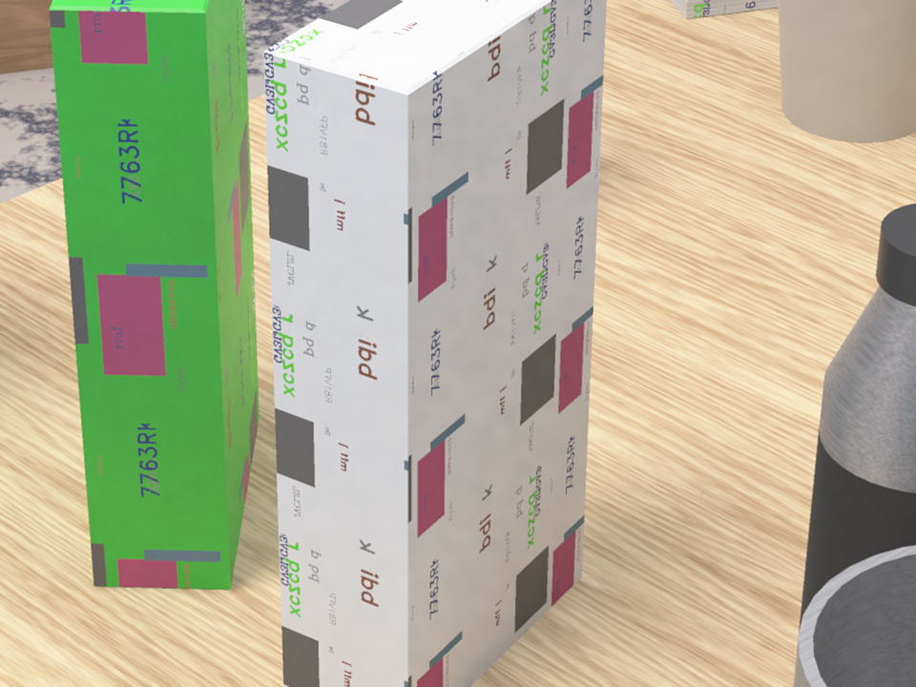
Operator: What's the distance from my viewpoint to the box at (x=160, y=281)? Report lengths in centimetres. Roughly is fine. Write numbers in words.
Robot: sixty-eight centimetres
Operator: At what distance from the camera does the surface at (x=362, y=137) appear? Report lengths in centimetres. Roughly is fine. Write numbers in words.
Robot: fifty-nine centimetres
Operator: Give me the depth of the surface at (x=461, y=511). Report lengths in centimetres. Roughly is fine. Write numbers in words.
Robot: sixty-six centimetres
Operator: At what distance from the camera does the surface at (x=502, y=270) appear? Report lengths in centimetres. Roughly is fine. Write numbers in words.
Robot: sixty-four centimetres
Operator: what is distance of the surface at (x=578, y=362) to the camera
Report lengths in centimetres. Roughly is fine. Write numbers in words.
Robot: sixty-nine centimetres
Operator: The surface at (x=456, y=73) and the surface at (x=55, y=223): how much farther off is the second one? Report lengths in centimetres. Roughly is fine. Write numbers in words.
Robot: thirty-two centimetres
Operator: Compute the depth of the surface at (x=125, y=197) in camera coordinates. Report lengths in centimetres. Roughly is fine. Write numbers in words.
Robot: sixty-seven centimetres
